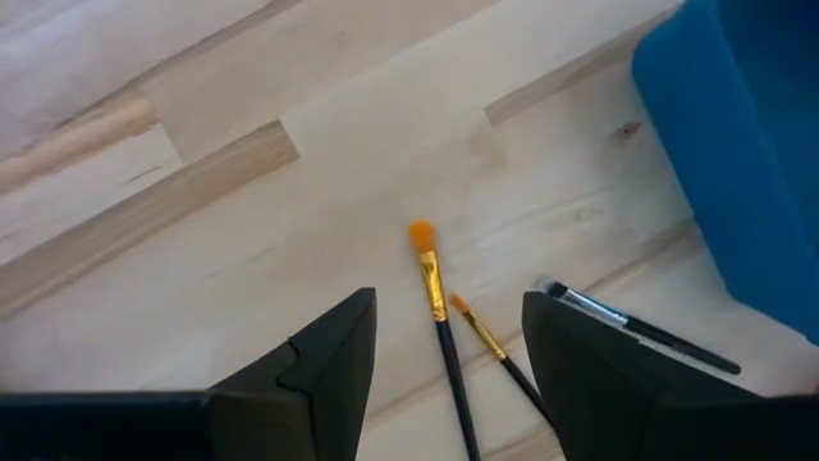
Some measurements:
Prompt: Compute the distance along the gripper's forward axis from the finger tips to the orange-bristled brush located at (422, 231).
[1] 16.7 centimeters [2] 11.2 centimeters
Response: 2

